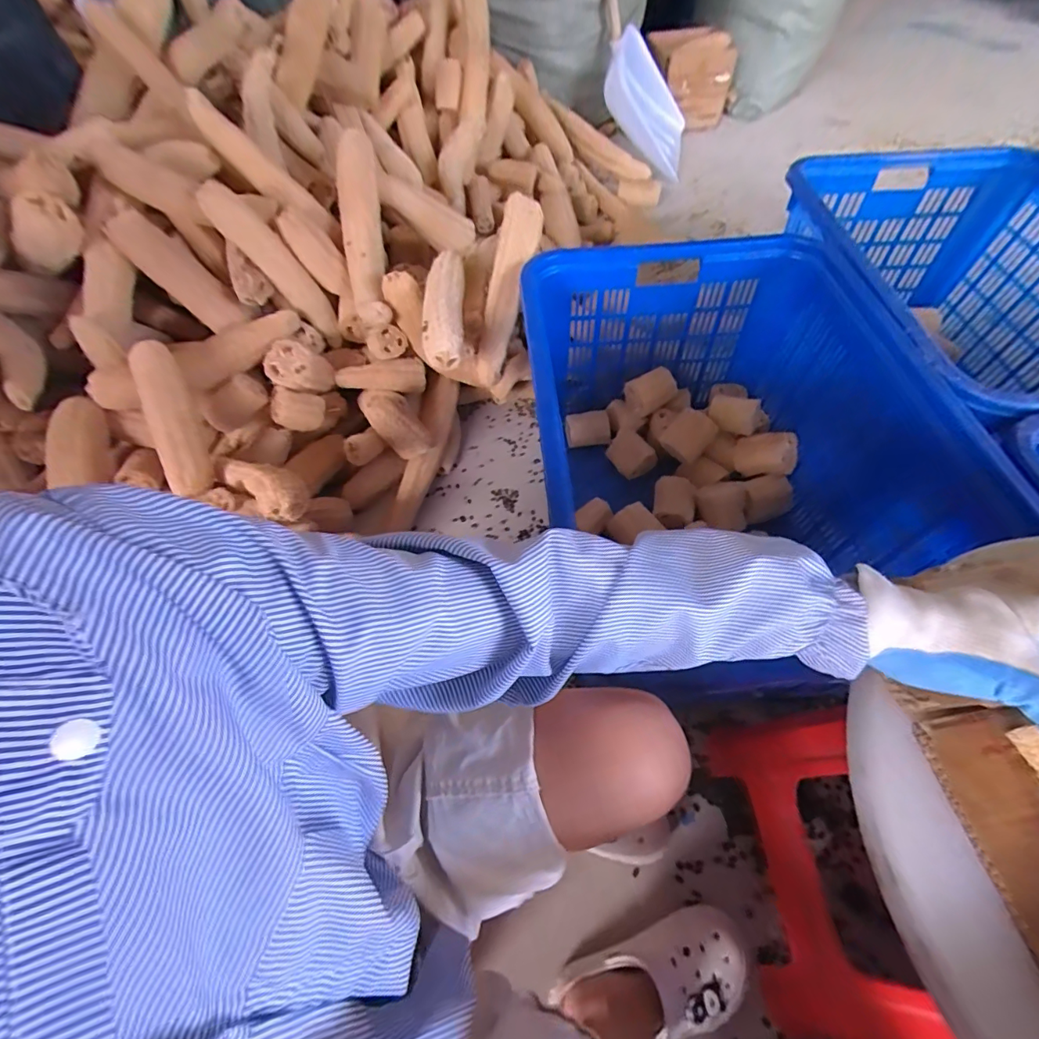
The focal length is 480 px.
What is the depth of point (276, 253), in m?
0.93
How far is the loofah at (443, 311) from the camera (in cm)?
89.7
